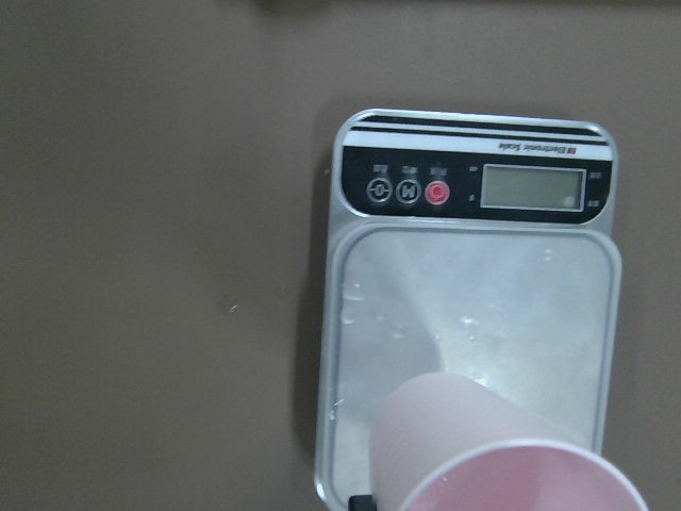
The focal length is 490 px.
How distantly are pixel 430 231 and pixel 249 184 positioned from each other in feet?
0.317

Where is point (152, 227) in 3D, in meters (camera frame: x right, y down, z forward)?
(-0.097, -0.016, 0.255)

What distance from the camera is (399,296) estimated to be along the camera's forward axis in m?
0.234

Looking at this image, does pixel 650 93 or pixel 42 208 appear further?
pixel 650 93

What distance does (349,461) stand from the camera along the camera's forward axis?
0.238 metres

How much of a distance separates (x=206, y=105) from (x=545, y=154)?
173mm

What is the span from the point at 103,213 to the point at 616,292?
10.26 inches

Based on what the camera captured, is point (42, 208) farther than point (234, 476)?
No

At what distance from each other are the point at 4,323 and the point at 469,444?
23.7 centimetres

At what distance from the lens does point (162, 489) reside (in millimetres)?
270

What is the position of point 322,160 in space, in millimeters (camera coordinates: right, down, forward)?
(-9, -52, 260)

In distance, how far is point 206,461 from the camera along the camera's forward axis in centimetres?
27.1

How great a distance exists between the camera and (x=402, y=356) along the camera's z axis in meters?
0.237

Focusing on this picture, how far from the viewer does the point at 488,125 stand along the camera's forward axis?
0.246 m

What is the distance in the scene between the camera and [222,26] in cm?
24.8

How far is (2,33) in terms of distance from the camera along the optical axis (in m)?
0.238

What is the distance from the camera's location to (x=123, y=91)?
0.809ft

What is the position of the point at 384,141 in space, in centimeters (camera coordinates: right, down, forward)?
(2.1, -5.7, 24.1)

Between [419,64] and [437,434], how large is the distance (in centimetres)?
19.0

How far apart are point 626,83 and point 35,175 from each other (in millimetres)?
316

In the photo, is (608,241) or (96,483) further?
(96,483)
